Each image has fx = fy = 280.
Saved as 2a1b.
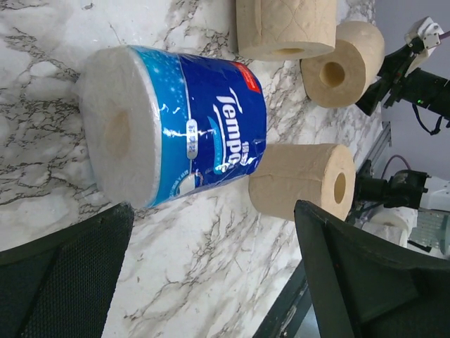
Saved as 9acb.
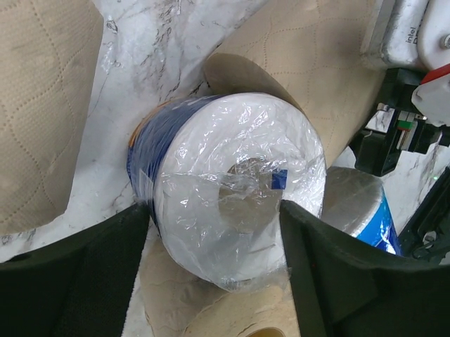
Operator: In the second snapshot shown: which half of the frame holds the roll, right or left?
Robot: Right
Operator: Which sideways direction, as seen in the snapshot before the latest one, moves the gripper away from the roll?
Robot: Left
